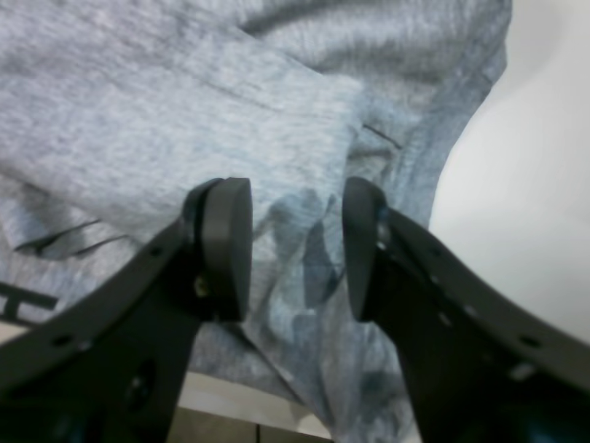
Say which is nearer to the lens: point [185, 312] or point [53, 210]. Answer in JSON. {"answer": "point [185, 312]"}
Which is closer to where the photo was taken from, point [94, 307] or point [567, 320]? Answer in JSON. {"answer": "point [94, 307]"}
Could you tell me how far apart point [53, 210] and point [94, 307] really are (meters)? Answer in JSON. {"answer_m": 0.101}
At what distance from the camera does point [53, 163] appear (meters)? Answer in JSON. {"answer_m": 0.133}
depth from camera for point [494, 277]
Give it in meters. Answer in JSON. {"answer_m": 0.185}
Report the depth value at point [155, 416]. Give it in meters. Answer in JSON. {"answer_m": 0.074}
